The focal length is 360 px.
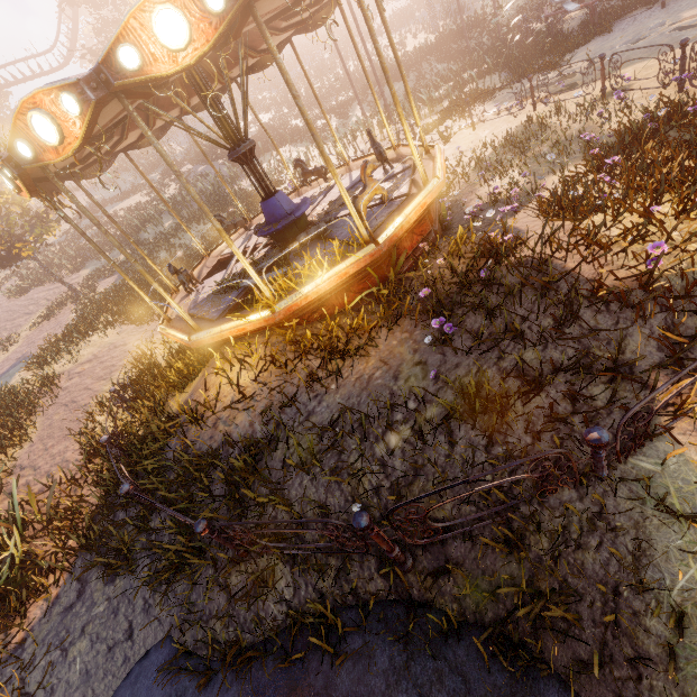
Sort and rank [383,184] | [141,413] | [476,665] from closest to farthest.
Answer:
[476,665] < [141,413] < [383,184]

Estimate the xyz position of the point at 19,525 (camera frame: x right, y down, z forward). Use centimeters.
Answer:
(-573, 309, 620)

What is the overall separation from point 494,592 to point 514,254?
166 inches

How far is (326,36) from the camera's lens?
52.7m

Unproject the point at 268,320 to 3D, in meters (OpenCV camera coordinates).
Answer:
(-1.35, -0.47, 6.07)

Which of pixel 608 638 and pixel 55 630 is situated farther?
pixel 55 630

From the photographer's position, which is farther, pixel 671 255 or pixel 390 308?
pixel 390 308

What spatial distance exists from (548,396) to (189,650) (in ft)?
17.2

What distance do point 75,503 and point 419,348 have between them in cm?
695

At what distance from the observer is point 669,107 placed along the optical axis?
718 centimetres

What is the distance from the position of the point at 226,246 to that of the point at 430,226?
697 cm

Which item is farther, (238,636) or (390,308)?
(390,308)

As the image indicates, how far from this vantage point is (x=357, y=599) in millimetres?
3964

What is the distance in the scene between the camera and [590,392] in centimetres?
359

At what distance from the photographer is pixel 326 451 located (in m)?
4.27

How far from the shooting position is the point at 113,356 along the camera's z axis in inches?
415

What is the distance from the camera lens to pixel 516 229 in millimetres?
6665

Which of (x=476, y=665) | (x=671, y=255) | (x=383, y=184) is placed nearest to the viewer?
(x=476, y=665)

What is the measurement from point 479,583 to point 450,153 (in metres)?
12.3

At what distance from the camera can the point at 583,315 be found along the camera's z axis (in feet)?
13.6

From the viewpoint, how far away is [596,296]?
3.97 metres

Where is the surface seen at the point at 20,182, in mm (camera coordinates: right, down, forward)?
(-4838, -2450, 5274)

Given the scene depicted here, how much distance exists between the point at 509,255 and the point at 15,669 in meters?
9.15
